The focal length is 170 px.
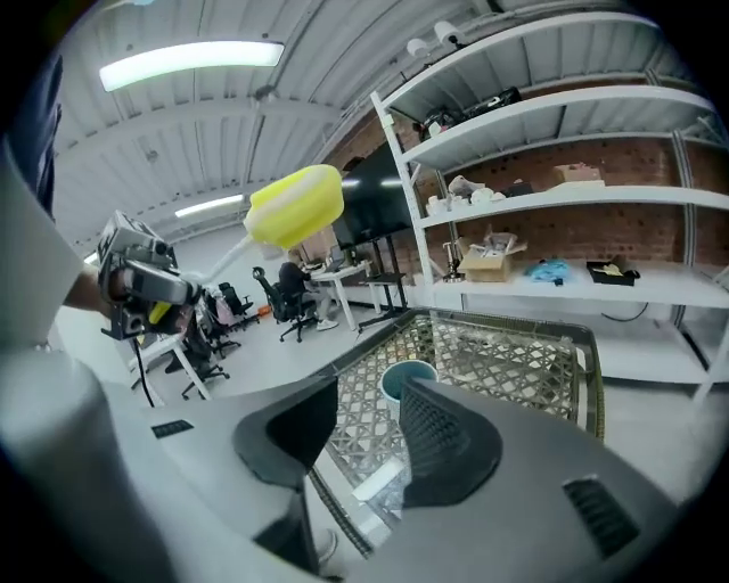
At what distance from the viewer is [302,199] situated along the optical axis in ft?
0.373

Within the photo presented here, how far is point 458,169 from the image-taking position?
43.72 inches

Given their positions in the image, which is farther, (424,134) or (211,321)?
(211,321)

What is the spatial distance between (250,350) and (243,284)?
2.533 m

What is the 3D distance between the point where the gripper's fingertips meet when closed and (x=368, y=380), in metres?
0.338

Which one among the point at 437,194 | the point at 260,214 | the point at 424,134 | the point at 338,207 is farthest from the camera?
the point at 437,194

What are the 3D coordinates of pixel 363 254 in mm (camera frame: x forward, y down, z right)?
(2370, -509, -30)

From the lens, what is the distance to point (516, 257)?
1.109m

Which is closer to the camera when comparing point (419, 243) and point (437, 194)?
point (419, 243)

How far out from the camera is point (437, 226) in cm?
152.8

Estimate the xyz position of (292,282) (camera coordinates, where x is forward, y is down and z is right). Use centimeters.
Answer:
(218.8, -10.5, -98.6)

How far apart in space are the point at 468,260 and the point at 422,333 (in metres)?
0.582

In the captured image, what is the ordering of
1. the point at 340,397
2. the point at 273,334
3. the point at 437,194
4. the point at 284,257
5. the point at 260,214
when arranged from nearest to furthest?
the point at 260,214 → the point at 340,397 → the point at 437,194 → the point at 273,334 → the point at 284,257

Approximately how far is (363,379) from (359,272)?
229.5cm

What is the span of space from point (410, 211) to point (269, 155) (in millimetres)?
2708

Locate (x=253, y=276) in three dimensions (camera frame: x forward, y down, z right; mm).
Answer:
(2008, -192, -1470)

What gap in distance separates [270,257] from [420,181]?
4382 millimetres

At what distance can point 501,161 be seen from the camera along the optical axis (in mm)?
888

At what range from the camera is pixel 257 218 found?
11.4 centimetres

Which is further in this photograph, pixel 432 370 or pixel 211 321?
pixel 211 321

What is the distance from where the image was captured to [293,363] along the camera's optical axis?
167.0 centimetres

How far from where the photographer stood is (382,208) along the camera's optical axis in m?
1.360

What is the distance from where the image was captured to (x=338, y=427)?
0.938 feet

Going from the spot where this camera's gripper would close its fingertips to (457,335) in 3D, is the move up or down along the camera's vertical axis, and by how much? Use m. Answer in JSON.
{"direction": "down", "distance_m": 0.081}

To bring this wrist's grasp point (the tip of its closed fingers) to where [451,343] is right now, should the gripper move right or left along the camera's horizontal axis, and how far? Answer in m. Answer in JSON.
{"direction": "right", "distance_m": 0.251}

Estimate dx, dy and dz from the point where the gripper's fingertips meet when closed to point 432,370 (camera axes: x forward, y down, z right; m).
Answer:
(0.115, 0.060, 0.101)

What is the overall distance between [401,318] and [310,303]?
1.966 m
